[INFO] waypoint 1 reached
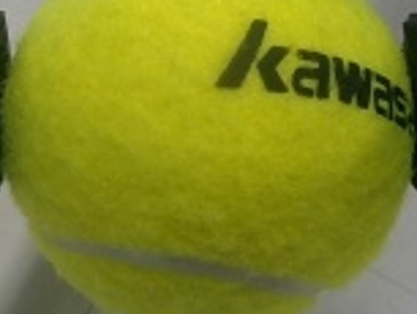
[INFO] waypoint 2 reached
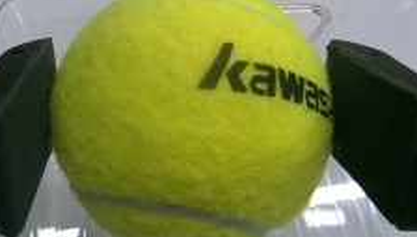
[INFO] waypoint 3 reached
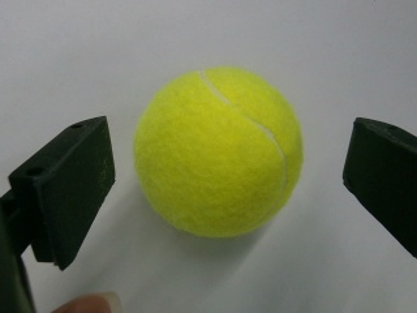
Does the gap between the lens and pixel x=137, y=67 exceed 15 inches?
No.
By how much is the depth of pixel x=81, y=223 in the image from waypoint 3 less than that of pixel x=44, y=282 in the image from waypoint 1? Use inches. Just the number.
2.5
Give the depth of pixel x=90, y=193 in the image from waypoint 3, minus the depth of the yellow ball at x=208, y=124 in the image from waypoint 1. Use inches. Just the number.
0.8
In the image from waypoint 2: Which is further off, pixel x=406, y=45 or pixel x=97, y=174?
pixel x=406, y=45
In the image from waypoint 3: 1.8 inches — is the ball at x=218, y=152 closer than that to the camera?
No.
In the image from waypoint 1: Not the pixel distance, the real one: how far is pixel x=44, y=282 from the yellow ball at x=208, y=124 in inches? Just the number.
3.7
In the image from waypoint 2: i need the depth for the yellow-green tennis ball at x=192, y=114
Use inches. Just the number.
2.5
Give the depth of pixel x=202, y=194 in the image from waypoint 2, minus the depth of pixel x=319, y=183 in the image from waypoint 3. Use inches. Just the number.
-3.5
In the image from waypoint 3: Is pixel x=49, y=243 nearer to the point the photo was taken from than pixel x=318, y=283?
Yes.
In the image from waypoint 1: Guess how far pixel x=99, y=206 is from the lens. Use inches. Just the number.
2.6
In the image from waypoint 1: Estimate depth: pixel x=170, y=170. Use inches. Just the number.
2.5
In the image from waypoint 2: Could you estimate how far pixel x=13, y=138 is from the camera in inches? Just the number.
2.8
